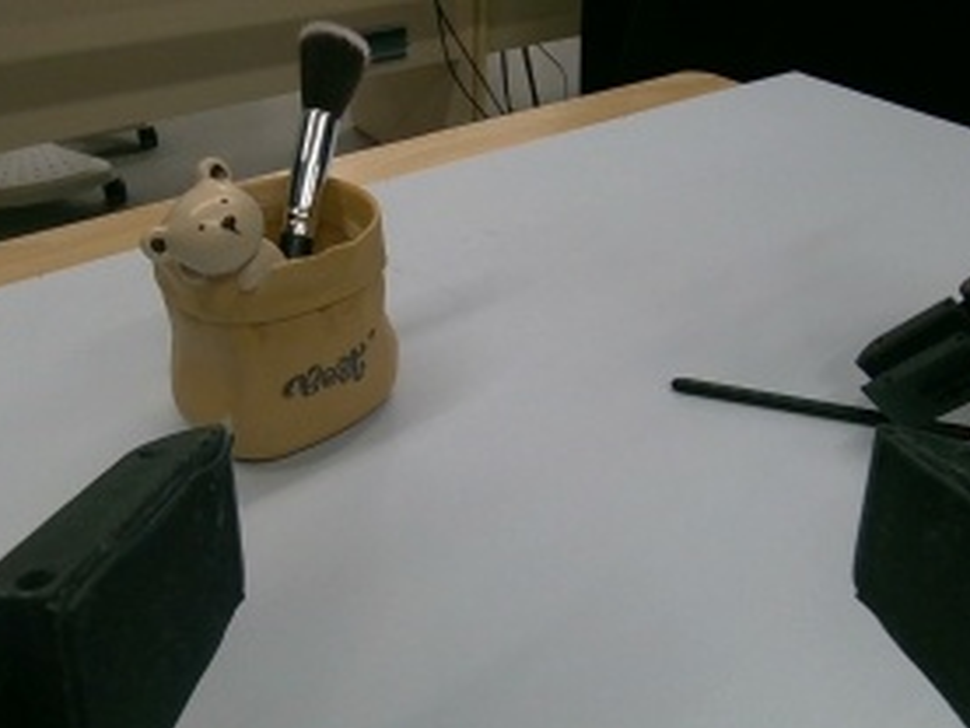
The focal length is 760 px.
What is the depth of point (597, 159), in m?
0.496
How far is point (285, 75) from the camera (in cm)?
147.2
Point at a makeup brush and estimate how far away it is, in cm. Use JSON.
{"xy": [330, 43], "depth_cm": 27.0}
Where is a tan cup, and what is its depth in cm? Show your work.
Pixel: (285, 344)
Edge pixels: (174, 383), (382, 283)
Size in pixels = √((382 − 174)² + (383 − 283)²) = 231 px
True size ≈ 8.2 cm
Depth = focal length × true size ÷ size in pixels = 760 × 8.2 ÷ 231 = 27.0 cm
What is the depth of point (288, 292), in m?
0.242
